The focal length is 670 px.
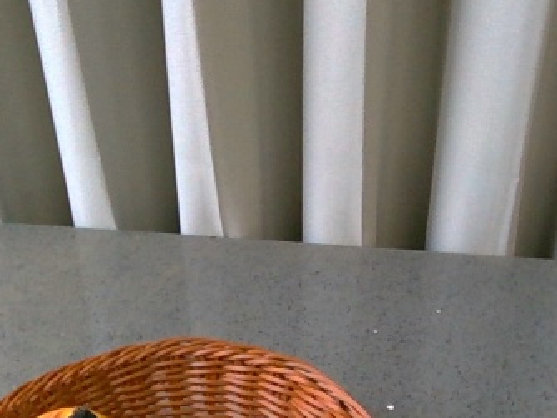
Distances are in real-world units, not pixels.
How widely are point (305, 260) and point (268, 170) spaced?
0.317 feet

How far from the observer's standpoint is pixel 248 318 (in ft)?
1.840

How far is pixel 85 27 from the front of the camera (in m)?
0.616

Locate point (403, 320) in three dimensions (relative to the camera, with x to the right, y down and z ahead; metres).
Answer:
(0.106, 0.095, 0.556)

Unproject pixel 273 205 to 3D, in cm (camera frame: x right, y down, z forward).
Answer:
(-0.5, -0.2, 69.4)

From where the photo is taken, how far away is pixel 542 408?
1.479 feet

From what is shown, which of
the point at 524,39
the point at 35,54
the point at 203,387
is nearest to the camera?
the point at 203,387

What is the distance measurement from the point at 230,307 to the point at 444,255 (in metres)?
0.232

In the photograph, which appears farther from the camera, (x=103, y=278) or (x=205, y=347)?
(x=103, y=278)

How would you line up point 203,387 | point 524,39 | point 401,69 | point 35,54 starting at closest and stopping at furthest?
point 203,387, point 524,39, point 401,69, point 35,54

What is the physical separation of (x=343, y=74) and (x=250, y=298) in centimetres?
21.3

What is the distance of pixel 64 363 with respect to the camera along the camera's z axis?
1.671 ft

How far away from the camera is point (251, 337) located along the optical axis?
0.536 m

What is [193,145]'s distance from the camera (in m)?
0.643

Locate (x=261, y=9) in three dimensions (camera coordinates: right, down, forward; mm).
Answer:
(-14, -173, 605)

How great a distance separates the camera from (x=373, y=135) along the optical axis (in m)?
0.618

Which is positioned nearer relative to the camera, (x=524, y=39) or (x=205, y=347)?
(x=205, y=347)

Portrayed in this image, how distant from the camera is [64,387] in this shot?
0.380 metres

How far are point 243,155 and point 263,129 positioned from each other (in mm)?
32

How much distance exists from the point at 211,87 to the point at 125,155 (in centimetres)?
14.0

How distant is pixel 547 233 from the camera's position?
679 millimetres

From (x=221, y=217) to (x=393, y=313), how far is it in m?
0.206

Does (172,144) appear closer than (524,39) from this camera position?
No
